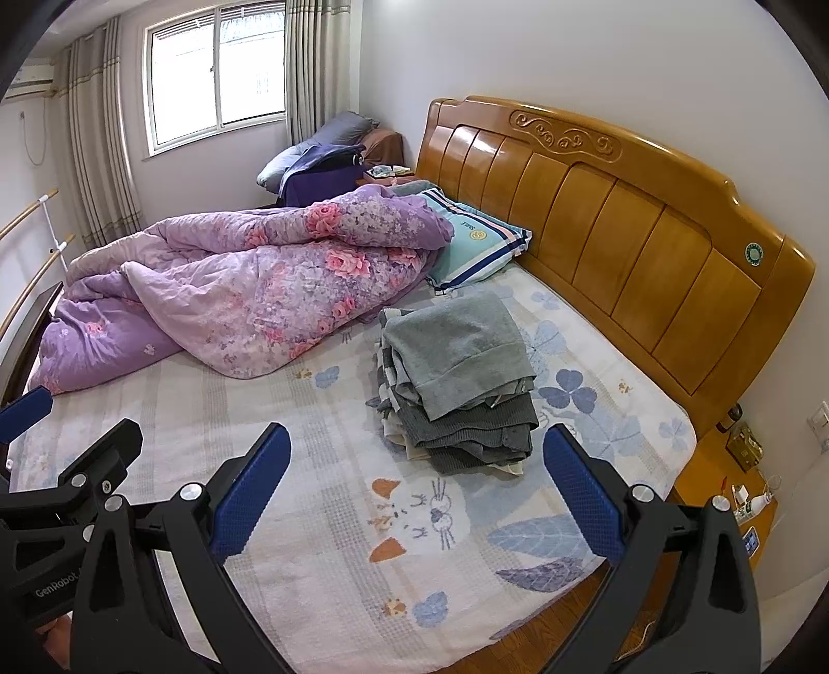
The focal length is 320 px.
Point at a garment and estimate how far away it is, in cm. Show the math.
Pixel: (479, 354)
Edge pixels: (404, 368), (515, 324)
Size in pixels = sqrt((515 - 404)^2 + (368 - 324)^2) = 119 px
True size ≈ 24.2 cm
Depth = focal length * true size / size in pixels = 320 * 24.2 / 119 = 65.1 cm
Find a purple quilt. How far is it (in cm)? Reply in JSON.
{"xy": [246, 289], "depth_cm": 79.1}
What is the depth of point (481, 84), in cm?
116.4
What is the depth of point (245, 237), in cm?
95.0
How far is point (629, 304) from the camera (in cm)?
78.0
